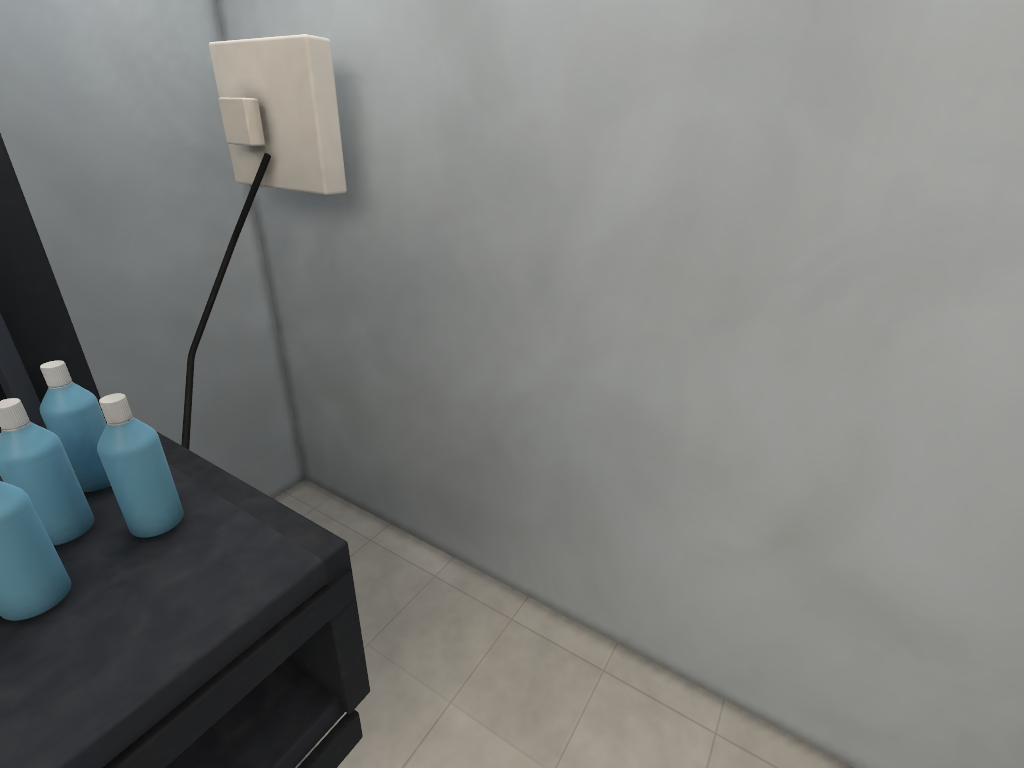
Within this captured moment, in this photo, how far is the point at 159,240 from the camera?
1.43 m

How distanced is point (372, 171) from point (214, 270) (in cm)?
65.2

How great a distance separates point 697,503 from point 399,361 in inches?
36.15

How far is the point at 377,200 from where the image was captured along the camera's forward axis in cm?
135.2

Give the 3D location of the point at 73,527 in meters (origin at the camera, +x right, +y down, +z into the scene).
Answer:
(-0.612, 0.200, 0.711)

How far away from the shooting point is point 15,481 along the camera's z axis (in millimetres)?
653

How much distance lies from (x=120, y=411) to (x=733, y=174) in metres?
1.01

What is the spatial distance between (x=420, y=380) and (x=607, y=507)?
65.0 cm

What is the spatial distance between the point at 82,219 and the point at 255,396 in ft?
2.40

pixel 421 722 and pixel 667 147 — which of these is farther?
pixel 421 722

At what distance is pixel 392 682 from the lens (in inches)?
53.76

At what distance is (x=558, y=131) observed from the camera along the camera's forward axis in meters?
1.03

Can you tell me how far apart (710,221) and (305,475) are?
1.83 meters

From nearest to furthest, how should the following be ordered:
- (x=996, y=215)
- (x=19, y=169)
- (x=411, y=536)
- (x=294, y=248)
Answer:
(x=996, y=215) → (x=19, y=169) → (x=294, y=248) → (x=411, y=536)

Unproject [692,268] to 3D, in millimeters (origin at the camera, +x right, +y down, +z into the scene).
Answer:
(350, -224, 988)

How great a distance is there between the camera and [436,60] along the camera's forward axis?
111.3 centimetres

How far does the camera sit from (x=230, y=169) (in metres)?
1.55

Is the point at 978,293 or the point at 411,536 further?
the point at 411,536

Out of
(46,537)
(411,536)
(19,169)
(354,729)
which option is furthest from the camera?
(411,536)

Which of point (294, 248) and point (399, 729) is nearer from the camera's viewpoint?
point (399, 729)

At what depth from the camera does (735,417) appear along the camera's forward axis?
1.05 metres

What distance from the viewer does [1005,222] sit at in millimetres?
734

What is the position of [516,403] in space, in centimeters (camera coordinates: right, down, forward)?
(1.2, 5.2, 135.5)
